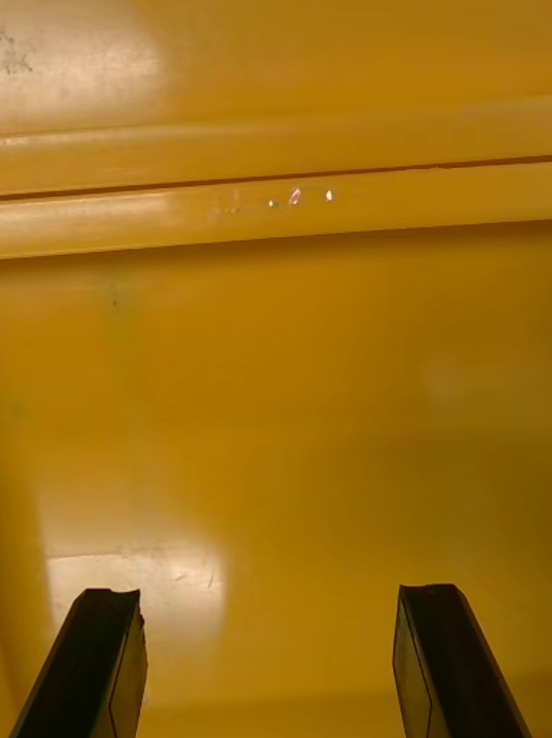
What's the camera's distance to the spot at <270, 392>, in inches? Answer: 9.2
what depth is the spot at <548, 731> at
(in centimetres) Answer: 29.9
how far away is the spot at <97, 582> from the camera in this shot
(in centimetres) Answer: 26.2
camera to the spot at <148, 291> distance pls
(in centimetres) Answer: 21.9
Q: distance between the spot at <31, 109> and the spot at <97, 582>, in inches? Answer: 7.9
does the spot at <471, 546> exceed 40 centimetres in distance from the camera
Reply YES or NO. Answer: NO.
